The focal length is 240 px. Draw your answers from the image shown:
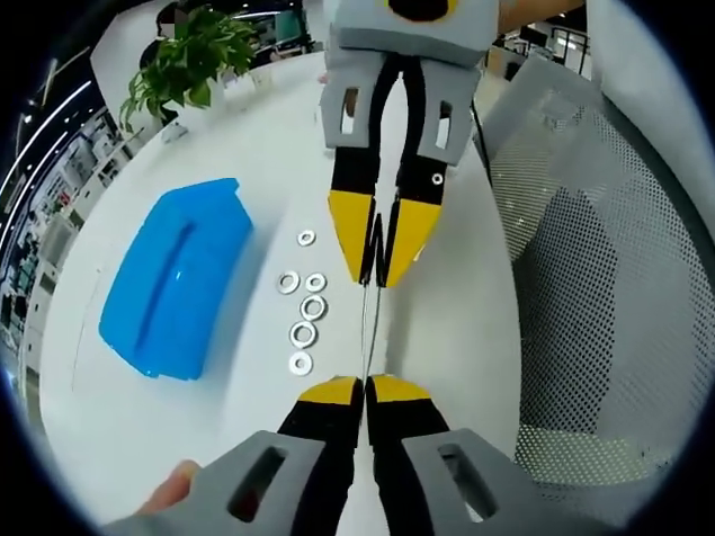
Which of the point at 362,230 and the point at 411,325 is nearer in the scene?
the point at 362,230

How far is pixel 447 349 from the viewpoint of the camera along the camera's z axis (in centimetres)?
13.8

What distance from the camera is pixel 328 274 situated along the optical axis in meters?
0.177

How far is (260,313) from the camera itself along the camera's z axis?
0.544 ft

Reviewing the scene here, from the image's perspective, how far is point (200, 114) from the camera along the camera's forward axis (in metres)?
0.433

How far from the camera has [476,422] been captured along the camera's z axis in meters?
0.110

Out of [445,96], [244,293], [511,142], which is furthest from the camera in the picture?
[511,142]

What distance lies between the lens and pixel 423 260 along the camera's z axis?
0.174 m

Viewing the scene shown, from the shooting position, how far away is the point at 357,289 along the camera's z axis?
168 millimetres

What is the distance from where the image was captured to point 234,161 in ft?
0.977

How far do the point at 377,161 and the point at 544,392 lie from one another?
0.666 feet

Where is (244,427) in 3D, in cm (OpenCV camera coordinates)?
(-7.7, 10.8, 12.2)

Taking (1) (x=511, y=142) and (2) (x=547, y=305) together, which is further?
(1) (x=511, y=142)

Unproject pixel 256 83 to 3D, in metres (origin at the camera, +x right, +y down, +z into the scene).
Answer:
(-0.309, -0.556, 0.509)

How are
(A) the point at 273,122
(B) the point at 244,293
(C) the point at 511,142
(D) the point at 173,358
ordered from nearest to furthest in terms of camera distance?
(D) the point at 173,358 → (B) the point at 244,293 → (C) the point at 511,142 → (A) the point at 273,122

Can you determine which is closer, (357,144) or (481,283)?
(357,144)

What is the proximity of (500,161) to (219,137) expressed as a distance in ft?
1.661

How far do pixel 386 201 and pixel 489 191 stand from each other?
108mm

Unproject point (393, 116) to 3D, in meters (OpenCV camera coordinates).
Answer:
(0.055, -0.236, 0.313)

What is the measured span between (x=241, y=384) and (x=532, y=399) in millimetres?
224

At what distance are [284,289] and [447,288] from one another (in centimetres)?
12.0

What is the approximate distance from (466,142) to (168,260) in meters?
0.290

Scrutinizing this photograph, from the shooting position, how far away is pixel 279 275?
18.2 centimetres
